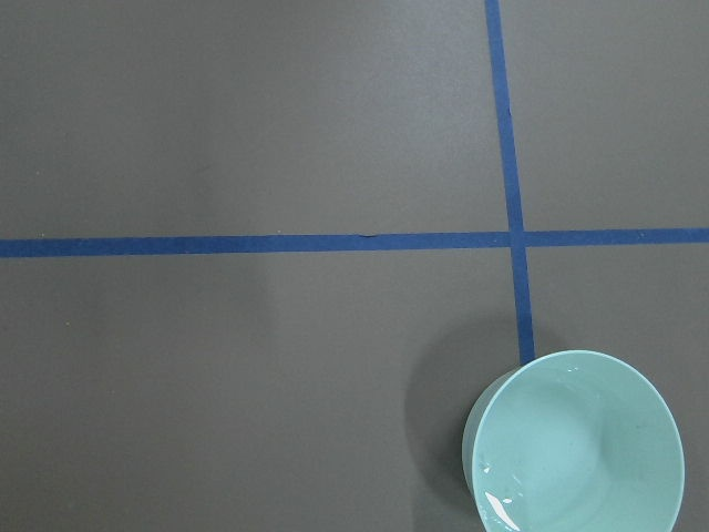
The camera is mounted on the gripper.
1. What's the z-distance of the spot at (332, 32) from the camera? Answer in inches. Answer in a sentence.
The spot at (332, 32) is at a depth of 12.7 inches.
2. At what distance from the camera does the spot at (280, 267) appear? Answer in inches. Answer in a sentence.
The spot at (280, 267) sits 11.9 inches from the camera.
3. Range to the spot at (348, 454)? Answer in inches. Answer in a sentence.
The depth of the spot at (348, 454) is 11.6 inches.
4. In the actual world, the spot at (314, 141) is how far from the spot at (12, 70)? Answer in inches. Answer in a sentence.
The distance from the spot at (314, 141) to the spot at (12, 70) is 6.9 inches.
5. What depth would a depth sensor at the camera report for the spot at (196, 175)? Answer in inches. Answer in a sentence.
From where the picture was taken, the spot at (196, 175) is about 11.8 inches away.
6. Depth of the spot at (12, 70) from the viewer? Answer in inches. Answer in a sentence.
The spot at (12, 70) is at a depth of 11.5 inches.
